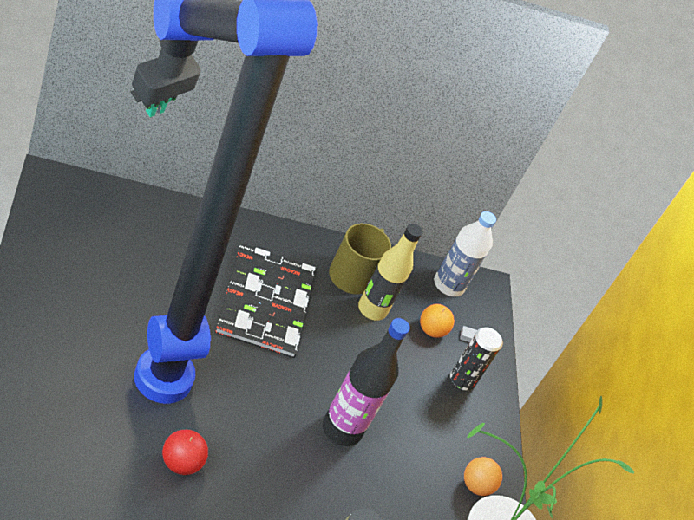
Prompt: If I drew a straight line from the bottle at column 365, row 388 to the can at column 476, row 359, how long would it be?
Response: 30 cm

Prompt: Set the gripper width for the book: how wide is it?
Response: 15 cm

Prompt: The can — depth?
Response: 240 cm

Prompt: Determine whether the bottle at column 365, row 388 is narrower than 3.5 cm. (Y/N)
Response: N

